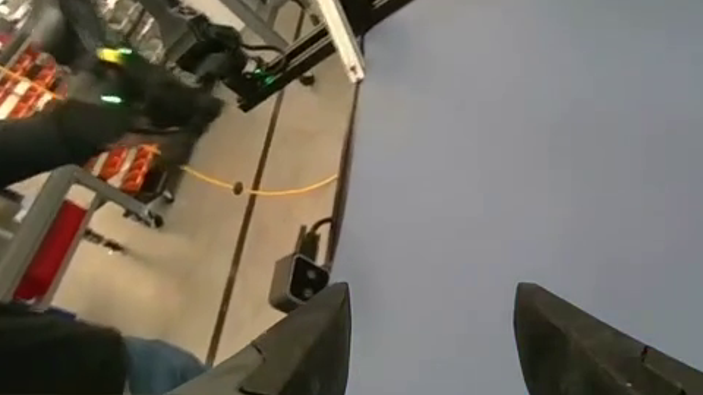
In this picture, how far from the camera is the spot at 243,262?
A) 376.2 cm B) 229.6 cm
B
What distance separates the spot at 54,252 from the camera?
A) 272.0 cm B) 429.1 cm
A
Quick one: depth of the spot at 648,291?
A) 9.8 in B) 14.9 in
A
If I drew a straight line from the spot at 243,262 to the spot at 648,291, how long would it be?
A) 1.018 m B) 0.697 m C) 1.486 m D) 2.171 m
D
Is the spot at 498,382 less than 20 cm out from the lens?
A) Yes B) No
B
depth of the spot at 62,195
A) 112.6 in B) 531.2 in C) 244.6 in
A
